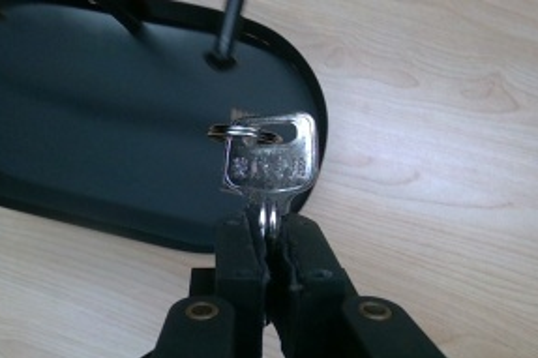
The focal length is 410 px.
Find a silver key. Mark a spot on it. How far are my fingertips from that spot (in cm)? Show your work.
Where the fingertips would meet: at (262, 248), depth ≈ 11.2 cm
Silver key: at (270, 164), depth ≈ 10.2 cm
Forward = object depth − fingertip depth = 10.2 − 11.2 = -1.0 cm
Right of the fingertips ≈ 0.1 cm
Down from the fingertips ≈ -2.2 cm
Distance = √(forward² + right² + down²) = √((-1.0)² + 0.1² + (-2.2)²) = 2.4 cm
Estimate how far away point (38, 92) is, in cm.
29.3
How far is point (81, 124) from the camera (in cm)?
29.3
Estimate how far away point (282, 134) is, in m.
0.102
